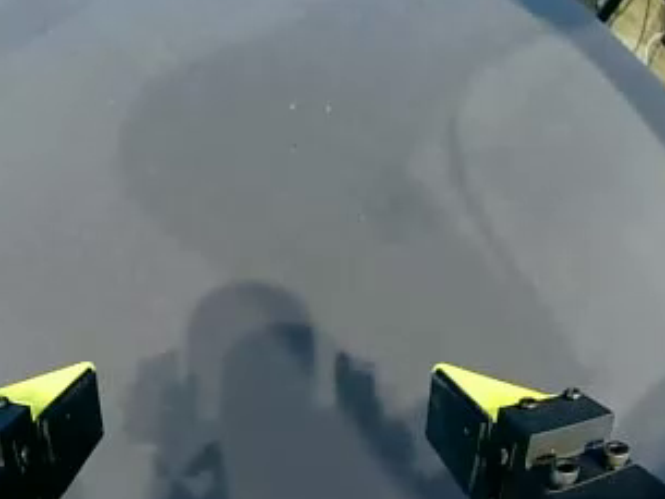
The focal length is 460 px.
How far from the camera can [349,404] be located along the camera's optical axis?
9.52 inches

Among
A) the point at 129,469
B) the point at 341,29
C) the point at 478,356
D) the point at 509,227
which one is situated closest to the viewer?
the point at 129,469

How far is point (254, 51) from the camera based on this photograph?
290 millimetres

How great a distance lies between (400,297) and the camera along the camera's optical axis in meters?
0.260

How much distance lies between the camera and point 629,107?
324 millimetres

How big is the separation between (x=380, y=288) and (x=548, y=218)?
127mm

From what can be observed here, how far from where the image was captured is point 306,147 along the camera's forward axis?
0.907 feet

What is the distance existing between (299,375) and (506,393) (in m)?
0.163

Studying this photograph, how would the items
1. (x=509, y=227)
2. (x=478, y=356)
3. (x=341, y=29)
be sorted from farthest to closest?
(x=341, y=29), (x=509, y=227), (x=478, y=356)

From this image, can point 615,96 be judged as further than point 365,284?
Yes

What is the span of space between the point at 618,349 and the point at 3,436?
0.331 meters

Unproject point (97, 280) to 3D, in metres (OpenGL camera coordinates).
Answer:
(-0.134, -0.020, -0.240)

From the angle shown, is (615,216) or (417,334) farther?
(615,216)

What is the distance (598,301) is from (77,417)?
0.303 meters

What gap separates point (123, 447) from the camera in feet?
0.718

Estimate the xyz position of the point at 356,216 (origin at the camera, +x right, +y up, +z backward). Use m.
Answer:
(0.014, 0.019, -0.269)

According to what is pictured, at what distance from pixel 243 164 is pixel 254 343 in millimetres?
106

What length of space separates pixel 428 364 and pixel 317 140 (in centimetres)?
14.9

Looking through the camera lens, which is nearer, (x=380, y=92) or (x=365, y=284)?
(x=365, y=284)

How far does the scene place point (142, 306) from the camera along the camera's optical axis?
24.0 centimetres

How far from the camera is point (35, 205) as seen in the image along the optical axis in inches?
9.63

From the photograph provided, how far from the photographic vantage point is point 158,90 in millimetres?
274

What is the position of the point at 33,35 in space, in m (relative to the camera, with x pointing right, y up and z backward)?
(-0.230, 0.164, -0.275)
